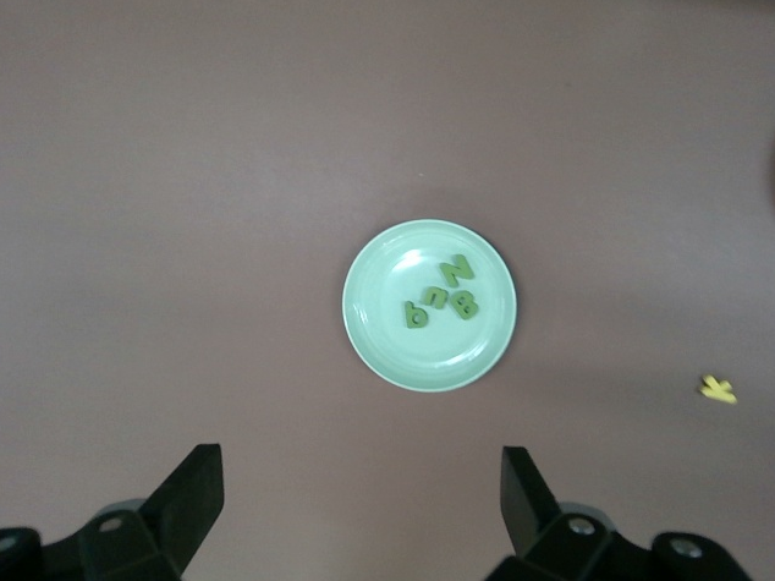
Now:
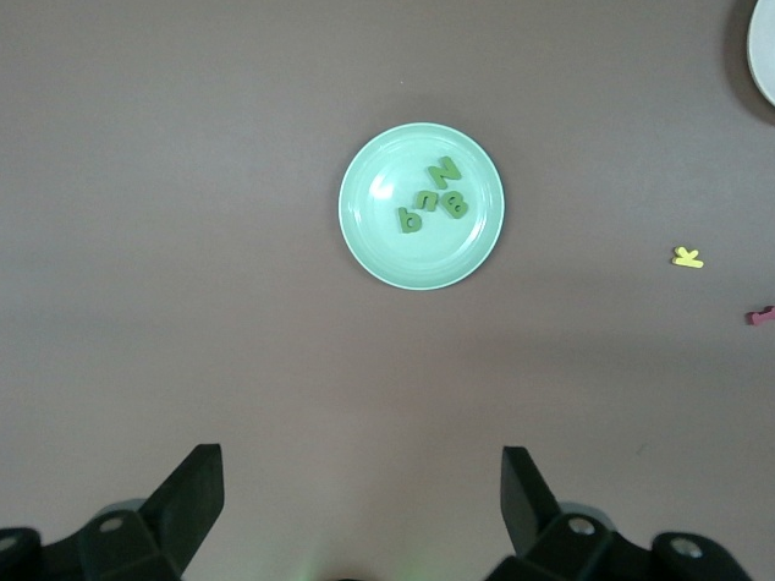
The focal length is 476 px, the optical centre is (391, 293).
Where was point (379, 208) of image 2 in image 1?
[385, 299]
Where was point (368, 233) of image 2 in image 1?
[371, 323]
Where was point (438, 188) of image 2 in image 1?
[448, 286]
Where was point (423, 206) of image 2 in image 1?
[431, 302]
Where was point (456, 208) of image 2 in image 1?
[465, 309]
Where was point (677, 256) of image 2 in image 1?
[705, 385]
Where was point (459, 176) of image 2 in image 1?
[471, 276]
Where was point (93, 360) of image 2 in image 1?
[87, 415]
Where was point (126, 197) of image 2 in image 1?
[138, 260]
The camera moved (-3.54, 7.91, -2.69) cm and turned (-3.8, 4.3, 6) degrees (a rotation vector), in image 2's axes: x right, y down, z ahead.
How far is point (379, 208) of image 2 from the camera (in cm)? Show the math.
Match in image 1: (385, 299)
Lens distortion: small
Corrected for the turn = (385, 299) rotated by (3.8, -4.3, -6) degrees = (348, 270)
Disparity in y = 270 − 208 = 62 px
Pixels from centre = 270 − 293 = -23 px
Depth = (focal length × move down − pixels from centre × move ahead) / disparity = (476 × 7.91 − (-23) × (-2.69)) / 62 = (3765.16 − 61.87) / 62 = 3703.29 / 62 = 59.7 cm
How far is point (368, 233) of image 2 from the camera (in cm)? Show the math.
Match in image 1: (371, 323)
Lens distortion: small
Corrected for the turn = (371, 323) rotated by (3.8, -4.3, -6) degrees = (337, 295)
Disparity in y = 295 − 233 = 62 px
Pixels from centre = 295 − 293 = 2 px
Depth = (focal length × move down − pixels from centre × move ahead) / disparity = (476 × 7.91 − 2 × (-2.69)) / 62 = (3765.16 − (-5.38)) / 62 = 3770.54 / 62 = 60.8 cm
